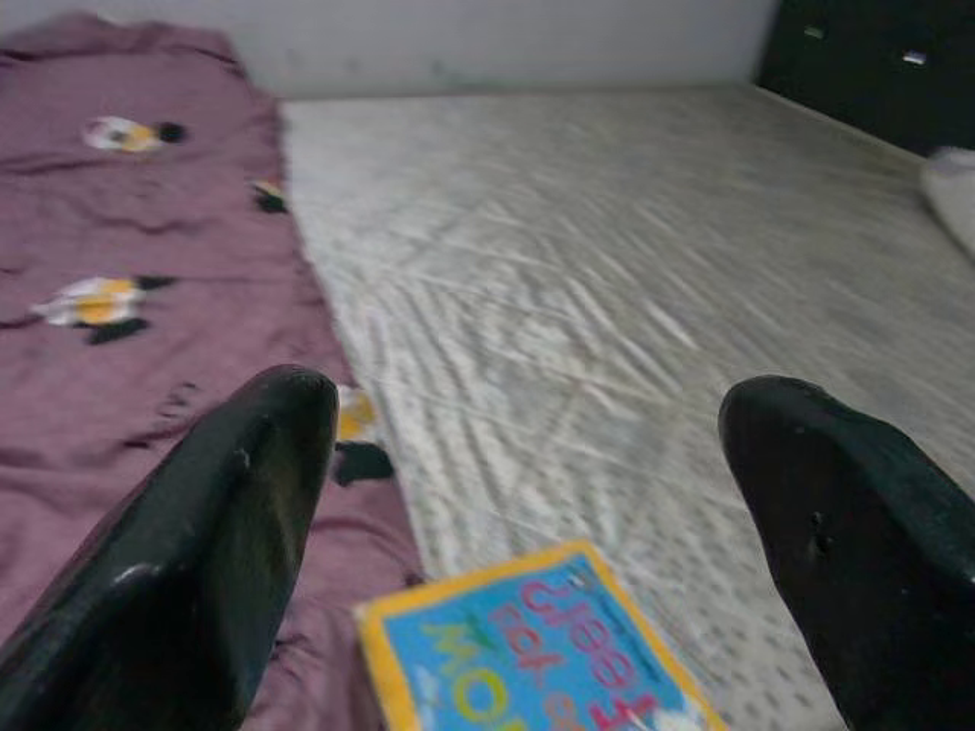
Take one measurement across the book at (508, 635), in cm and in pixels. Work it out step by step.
Physical size ≈ 19.0 cm
Edges: (361, 635), (658, 635)
Size in pixels = 658 - 361 = 297 px
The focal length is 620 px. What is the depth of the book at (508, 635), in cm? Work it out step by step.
Depth = focal length · physical size / size in pixels = 620 · 19.0 / 297 = 39.7 cm
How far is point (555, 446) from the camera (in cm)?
53.8
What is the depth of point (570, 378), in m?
0.611
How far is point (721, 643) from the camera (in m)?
0.407
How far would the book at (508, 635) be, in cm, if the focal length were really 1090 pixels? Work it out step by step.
Depth = focal length · physical size / size in pixels = 1090 · 19.0 / 297 = 69.7 cm
